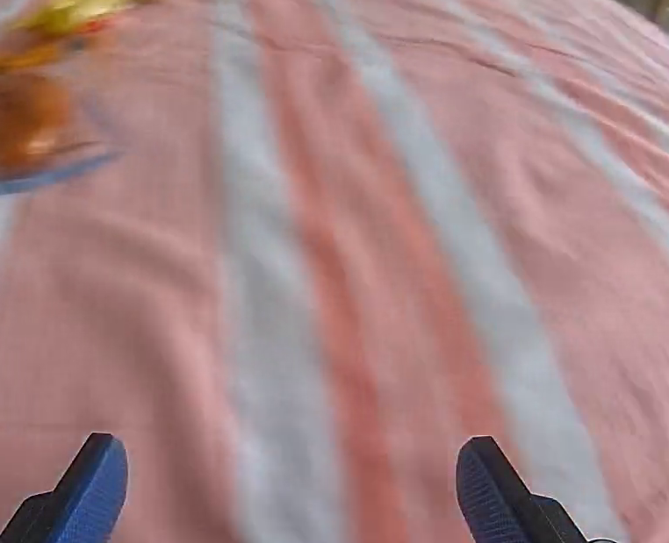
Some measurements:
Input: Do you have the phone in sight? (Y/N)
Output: N
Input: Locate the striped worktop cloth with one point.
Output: x=382, y=246
